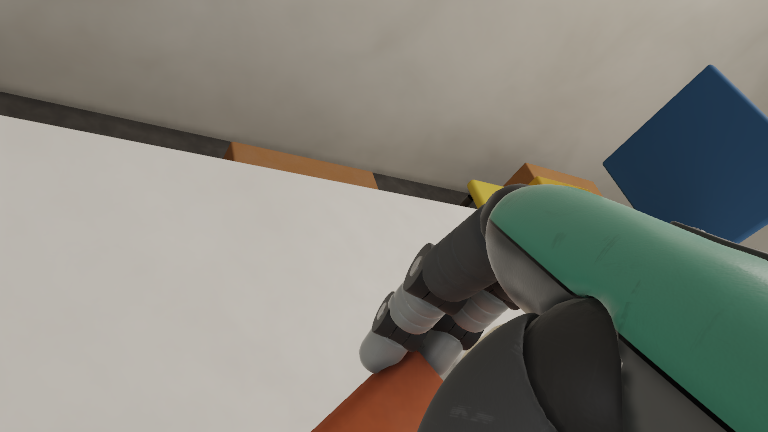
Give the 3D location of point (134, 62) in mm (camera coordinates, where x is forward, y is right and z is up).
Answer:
(1619, -754, 464)

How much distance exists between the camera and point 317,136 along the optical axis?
2.055 meters

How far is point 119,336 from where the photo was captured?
501mm

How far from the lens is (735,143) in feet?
4.739

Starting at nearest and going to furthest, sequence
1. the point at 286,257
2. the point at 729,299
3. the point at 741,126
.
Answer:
the point at 729,299 → the point at 286,257 → the point at 741,126

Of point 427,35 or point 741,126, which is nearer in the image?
point 741,126

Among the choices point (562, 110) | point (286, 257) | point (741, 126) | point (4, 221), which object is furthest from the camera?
point (562, 110)

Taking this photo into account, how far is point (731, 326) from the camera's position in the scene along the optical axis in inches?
2.86

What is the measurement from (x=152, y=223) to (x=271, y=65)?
1.265 m

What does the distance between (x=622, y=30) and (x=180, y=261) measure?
2.010 m

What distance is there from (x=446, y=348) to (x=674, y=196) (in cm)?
155.6

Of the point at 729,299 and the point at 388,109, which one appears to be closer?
the point at 729,299

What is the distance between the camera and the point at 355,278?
2.332ft

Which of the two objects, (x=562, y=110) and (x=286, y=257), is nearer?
(x=286, y=257)

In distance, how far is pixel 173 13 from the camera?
1535 mm

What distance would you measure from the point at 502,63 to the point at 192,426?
182.8 centimetres

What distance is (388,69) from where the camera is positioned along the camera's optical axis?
189.9 centimetres

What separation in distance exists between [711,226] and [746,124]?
0.933ft

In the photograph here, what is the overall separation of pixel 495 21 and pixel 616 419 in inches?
76.64

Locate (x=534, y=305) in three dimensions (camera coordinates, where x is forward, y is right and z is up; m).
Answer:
(0.116, 0.033, -0.019)

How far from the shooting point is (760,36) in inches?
90.59

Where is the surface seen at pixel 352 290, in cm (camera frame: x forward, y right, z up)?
(69.4, -4.1, -9.7)

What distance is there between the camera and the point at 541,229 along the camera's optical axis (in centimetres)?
12.2
